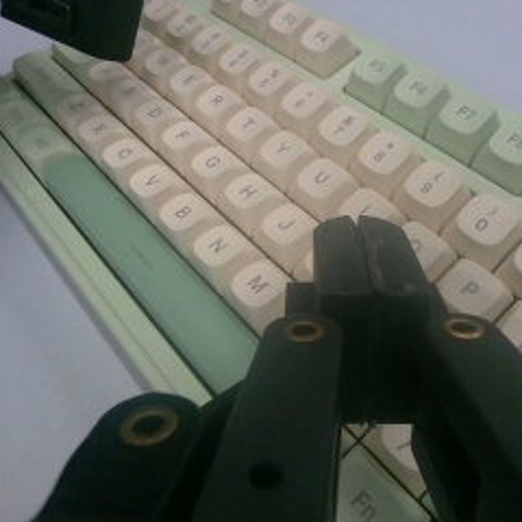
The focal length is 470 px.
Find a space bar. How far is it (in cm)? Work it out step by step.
Pixel: (205, 331)
Edge pixels: (128, 287), (171, 250)
Span in pixels = sqrt((171 - 128)^2 + (287 - 250)^2) = 57 px
True span: about 1.7 cm
Depth = focal length * true span / span in pixels = 470 * 1.7 / 57 = 14.0 cm
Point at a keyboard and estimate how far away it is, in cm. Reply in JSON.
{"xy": [177, 157], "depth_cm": 16.4}
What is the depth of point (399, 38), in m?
0.24
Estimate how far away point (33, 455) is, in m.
0.14
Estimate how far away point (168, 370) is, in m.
0.13
